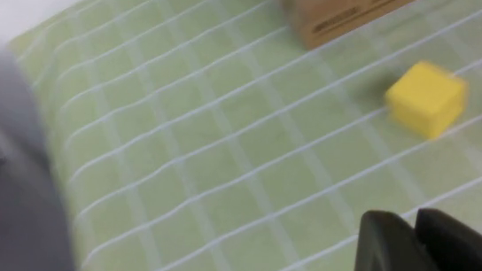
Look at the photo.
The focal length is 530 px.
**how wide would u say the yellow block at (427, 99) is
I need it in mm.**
50 millimeters or so.

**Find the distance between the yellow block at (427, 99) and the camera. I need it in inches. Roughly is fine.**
Estimated at 15 inches.

